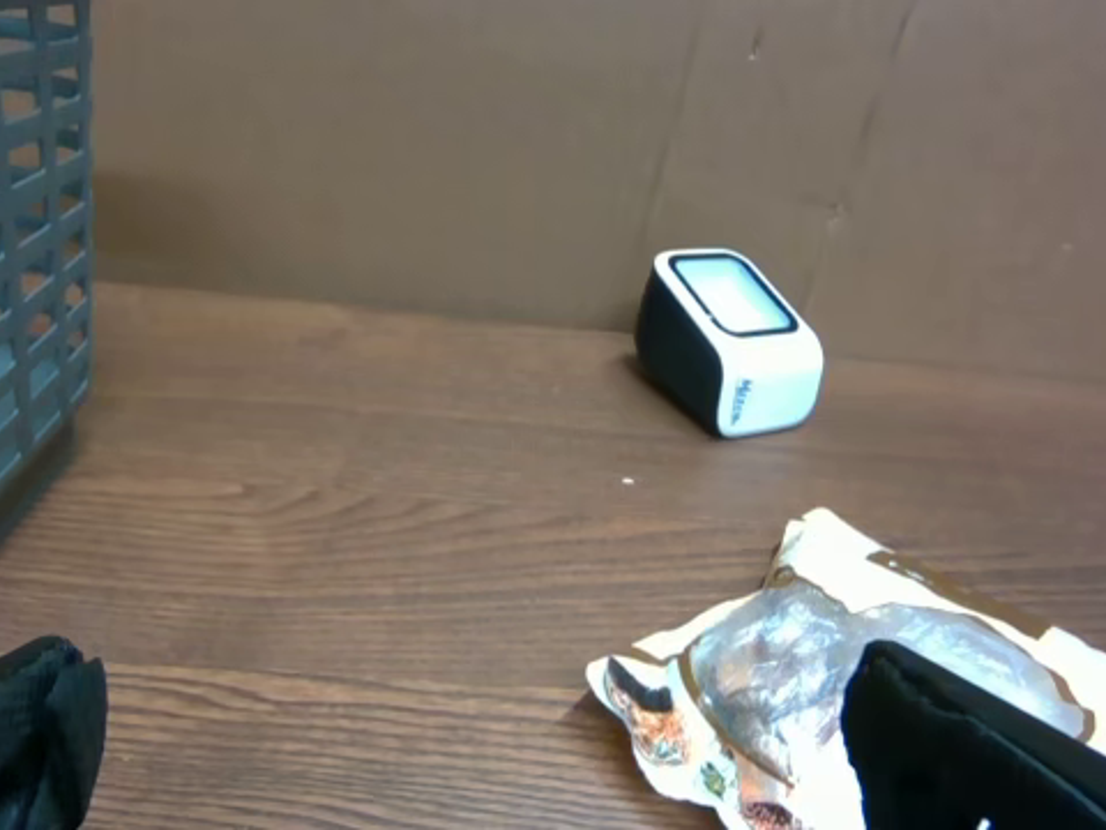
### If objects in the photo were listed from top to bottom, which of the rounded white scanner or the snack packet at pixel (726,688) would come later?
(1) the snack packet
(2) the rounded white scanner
1

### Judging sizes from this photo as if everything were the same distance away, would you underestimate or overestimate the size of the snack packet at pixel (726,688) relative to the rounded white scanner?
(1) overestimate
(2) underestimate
1

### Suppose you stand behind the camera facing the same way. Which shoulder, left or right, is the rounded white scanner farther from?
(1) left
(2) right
1

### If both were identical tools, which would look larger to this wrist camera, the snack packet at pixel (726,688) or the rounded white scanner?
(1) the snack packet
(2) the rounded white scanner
1

